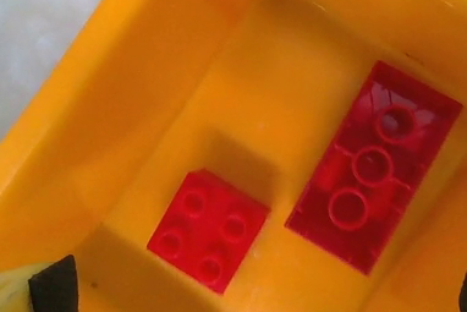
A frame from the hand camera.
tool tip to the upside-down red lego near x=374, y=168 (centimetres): 7.6
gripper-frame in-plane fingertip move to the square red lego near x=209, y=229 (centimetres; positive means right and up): -1.9, -3.8
